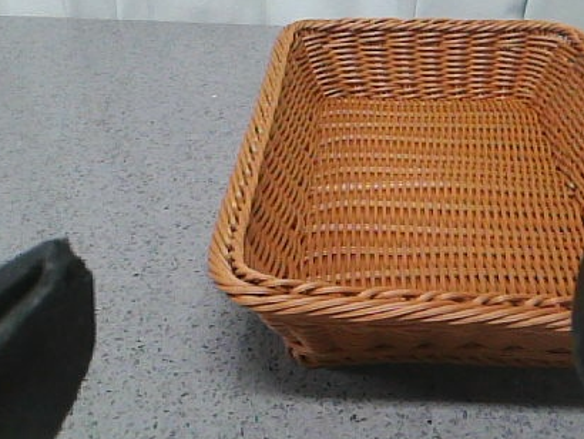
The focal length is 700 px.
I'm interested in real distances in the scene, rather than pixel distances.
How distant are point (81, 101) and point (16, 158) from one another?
0.306ft

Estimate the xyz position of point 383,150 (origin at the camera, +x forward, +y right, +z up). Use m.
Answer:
(0.489, 0.065, 0.049)

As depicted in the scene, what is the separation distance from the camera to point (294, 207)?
40.7 centimetres

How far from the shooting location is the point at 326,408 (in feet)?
1.055

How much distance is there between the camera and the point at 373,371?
33.7 cm

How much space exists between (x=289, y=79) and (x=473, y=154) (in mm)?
140

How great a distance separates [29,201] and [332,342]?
244 mm

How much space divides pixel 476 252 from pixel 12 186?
30.1cm

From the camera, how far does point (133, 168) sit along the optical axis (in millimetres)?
493

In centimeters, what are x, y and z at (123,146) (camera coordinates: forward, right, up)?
(52.0, -12.2, 5.4)

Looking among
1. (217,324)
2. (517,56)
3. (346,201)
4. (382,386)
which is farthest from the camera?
(517,56)

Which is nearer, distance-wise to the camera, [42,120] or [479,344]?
[479,344]

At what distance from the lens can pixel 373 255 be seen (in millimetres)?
395

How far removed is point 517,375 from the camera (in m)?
0.332

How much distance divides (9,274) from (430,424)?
0.258 m

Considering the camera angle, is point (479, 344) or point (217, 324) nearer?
point (479, 344)

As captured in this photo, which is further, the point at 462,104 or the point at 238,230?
the point at 462,104

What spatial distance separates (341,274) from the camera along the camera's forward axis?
0.383m

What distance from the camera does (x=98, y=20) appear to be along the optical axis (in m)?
0.740

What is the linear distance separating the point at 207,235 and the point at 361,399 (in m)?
0.149

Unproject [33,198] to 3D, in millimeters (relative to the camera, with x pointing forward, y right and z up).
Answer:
(465, -164, 14)

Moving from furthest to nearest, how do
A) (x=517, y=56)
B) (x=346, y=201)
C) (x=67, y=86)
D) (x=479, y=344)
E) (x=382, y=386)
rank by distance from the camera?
(x=67, y=86)
(x=517, y=56)
(x=346, y=201)
(x=382, y=386)
(x=479, y=344)

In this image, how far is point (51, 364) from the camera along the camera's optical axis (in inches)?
3.63
